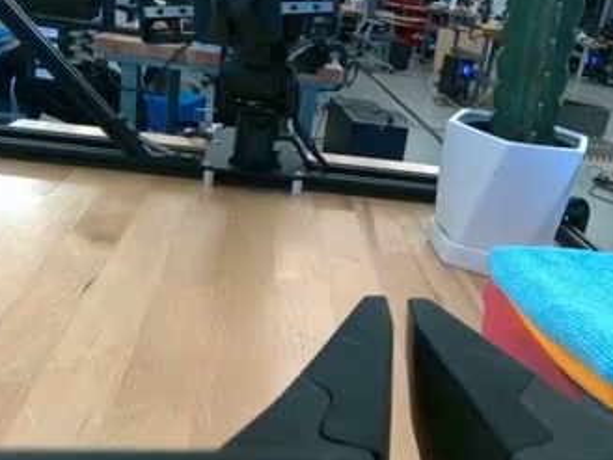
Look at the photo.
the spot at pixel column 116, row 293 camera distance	47.7 cm
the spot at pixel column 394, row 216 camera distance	70.0 cm
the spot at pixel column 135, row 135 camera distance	74.0 cm
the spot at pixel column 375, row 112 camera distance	284.2 cm
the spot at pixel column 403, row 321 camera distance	48.3 cm
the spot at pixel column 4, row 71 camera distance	216.9 cm
